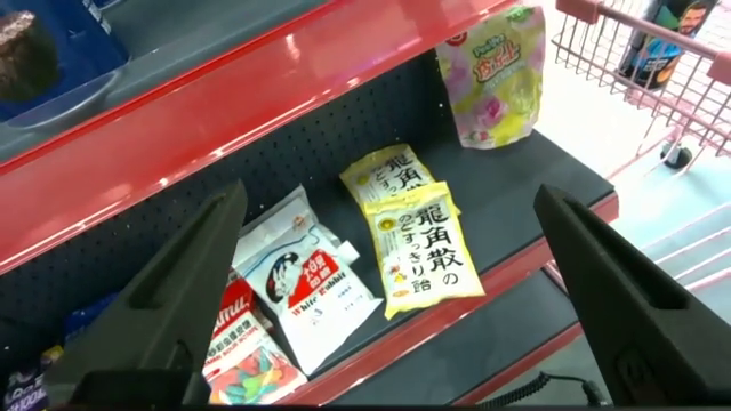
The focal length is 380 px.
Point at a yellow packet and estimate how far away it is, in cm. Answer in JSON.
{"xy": [425, 260], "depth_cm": 51.8}
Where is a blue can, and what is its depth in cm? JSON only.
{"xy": [62, 50], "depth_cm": 15.3}
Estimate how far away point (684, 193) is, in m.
1.014
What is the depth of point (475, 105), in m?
0.590
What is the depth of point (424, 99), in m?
0.647
